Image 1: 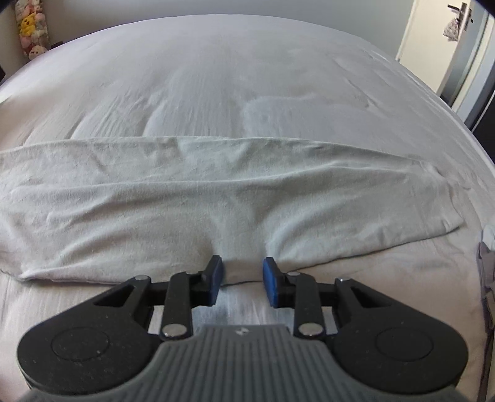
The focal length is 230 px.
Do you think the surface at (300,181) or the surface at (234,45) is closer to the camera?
The surface at (300,181)
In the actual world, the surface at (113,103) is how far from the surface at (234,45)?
11.8 inches
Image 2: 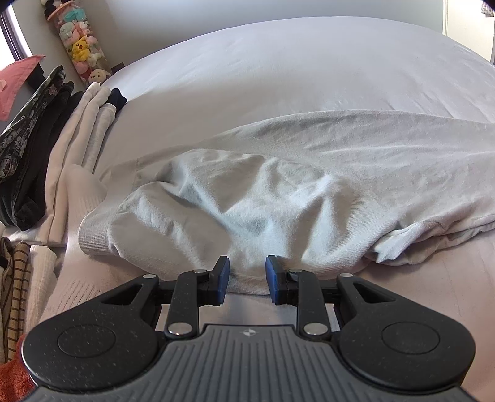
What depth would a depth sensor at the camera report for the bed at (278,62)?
16.2 inches
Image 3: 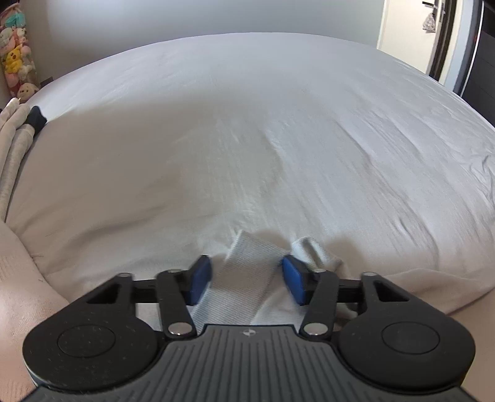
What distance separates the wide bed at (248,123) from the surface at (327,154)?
3.8 inches
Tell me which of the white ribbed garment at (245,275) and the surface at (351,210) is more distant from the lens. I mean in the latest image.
The surface at (351,210)
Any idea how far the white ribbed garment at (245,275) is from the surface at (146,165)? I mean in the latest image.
5.7 inches
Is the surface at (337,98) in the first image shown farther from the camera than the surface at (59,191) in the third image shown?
Yes
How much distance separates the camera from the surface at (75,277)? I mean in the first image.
5.4 inches
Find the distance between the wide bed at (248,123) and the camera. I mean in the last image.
9.9 inches
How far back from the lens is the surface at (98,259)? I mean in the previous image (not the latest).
7.3 inches
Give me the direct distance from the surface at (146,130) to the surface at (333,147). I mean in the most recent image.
8.5 inches
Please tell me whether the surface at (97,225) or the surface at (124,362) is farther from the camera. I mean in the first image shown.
The surface at (97,225)
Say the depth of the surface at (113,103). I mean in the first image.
10.4 inches
